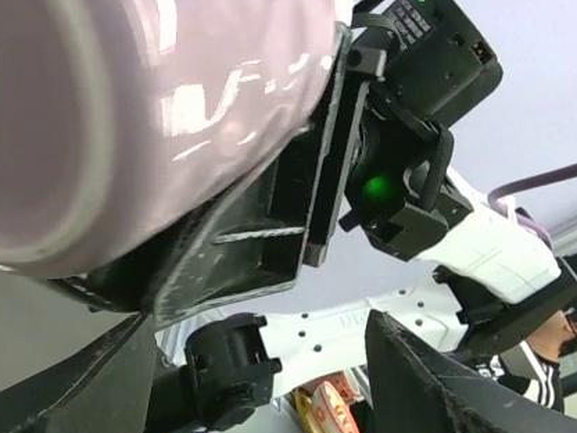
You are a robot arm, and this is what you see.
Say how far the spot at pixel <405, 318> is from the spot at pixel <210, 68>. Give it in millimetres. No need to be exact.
448 mm
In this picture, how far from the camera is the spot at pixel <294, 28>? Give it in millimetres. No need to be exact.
115 mm
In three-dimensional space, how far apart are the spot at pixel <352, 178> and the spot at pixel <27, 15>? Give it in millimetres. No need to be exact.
249 mm
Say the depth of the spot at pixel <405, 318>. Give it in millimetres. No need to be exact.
504 mm
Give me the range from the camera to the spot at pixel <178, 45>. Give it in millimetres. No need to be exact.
81 mm
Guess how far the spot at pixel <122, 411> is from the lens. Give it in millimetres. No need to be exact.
113 mm
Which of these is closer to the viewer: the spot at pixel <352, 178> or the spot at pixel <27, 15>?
The spot at pixel <27, 15>
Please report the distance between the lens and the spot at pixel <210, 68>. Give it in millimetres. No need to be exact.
90 mm
